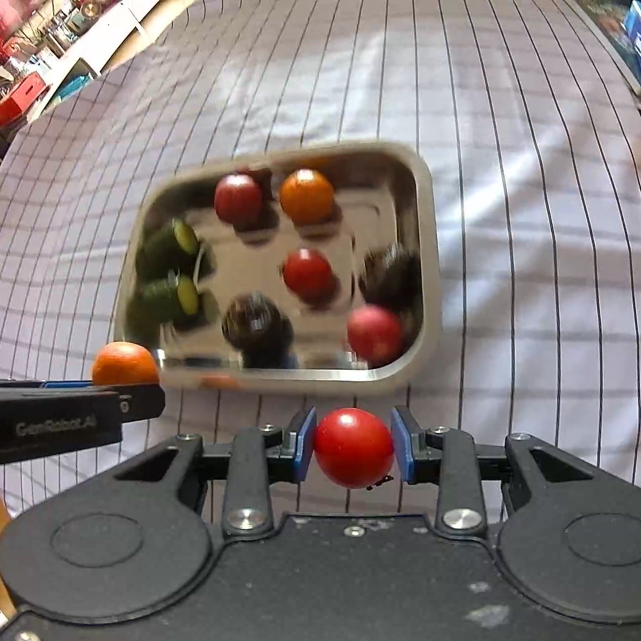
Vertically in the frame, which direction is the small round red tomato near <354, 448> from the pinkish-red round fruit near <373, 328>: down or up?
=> down
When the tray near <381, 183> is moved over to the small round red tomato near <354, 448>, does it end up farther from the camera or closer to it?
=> closer
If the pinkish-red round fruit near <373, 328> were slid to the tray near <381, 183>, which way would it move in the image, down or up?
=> up
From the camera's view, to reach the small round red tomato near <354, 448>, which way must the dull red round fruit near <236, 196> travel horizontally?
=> right
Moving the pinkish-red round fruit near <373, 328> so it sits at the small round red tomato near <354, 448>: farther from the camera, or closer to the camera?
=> closer
